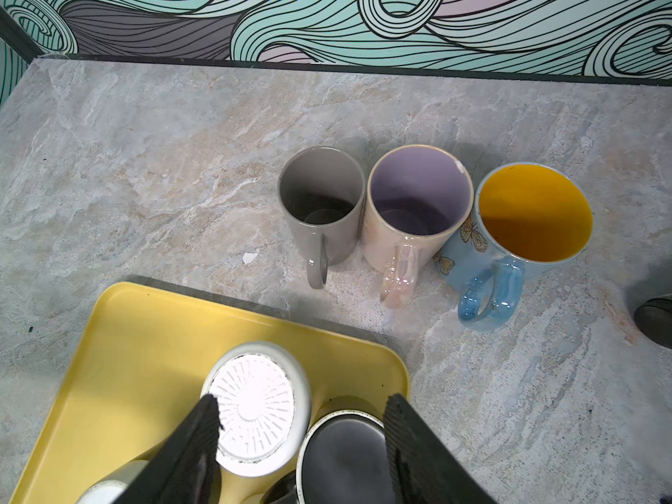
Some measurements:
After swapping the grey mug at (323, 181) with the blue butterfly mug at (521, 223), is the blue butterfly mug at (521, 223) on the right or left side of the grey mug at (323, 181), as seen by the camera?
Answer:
Left
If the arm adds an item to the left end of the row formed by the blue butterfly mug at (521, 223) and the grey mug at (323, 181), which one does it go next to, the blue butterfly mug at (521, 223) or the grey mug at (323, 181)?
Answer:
The grey mug
